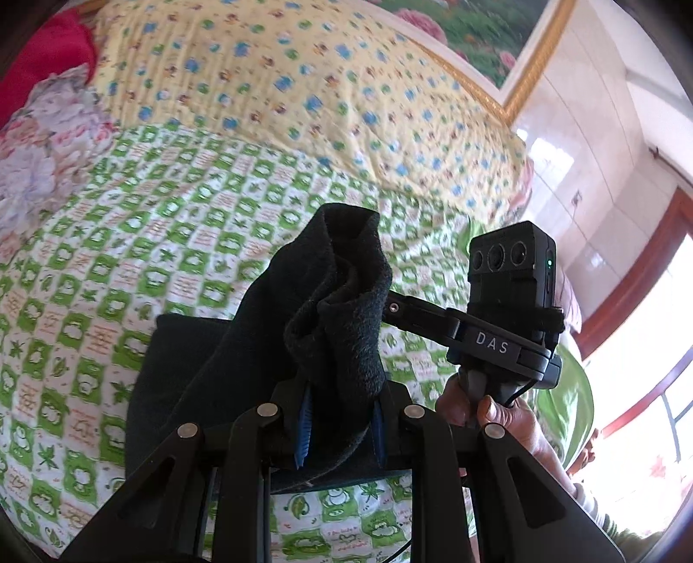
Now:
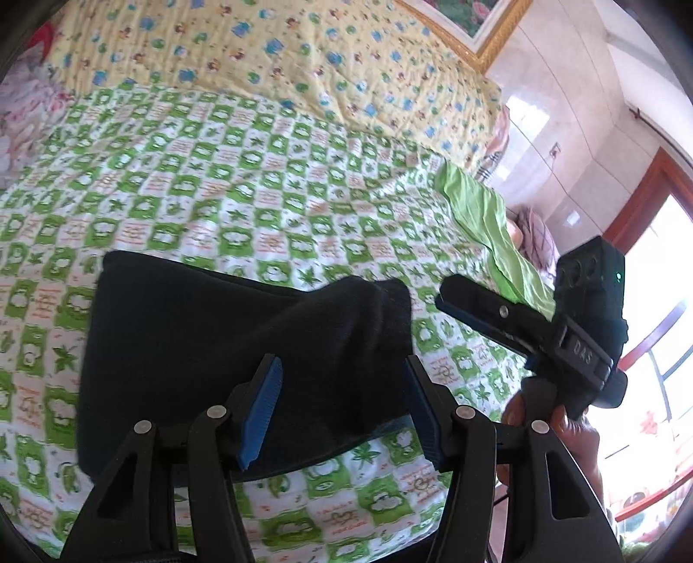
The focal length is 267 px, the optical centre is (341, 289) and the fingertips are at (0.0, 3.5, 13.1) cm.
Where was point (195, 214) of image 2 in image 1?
[241, 274]
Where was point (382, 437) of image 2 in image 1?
[387, 479]
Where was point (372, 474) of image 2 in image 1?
[375, 507]
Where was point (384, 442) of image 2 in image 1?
[389, 483]
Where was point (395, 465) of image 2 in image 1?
[395, 501]
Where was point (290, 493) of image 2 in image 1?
[308, 516]
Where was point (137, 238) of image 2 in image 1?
[188, 293]
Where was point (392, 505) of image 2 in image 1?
[389, 533]
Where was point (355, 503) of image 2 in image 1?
[359, 529]
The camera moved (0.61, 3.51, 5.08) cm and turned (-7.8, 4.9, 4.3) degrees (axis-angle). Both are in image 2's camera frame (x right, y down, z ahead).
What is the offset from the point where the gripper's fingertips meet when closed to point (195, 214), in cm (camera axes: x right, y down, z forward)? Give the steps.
Same point in image 1: (241, 274)
Lens distortion: too large to triangulate
Estimated depth ≈ 27.7 cm
Right of the camera ≈ -17.5 cm
Down from the camera ≈ -9.0 cm
Offset = (right, down, depth) - fingertips = (-17.5, -9.0, 27.7) - (0.0, 3.5, 13.1) = (-17.5, -12.5, 14.6) cm
Between the fingers? no
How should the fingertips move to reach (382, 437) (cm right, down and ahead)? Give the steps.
Same point in image 1: (387, 479)
Lens distortion: too large to triangulate
Estimated depth ≈ 21.2 cm
Right of the camera ≈ 3.6 cm
Down from the camera ≈ 13.3 cm
Offset = (right, down, depth) - fingertips = (3.6, 13.3, 21.2) - (0.0, 3.5, 13.1) = (3.6, 9.8, 8.1) cm
Between the fingers? no
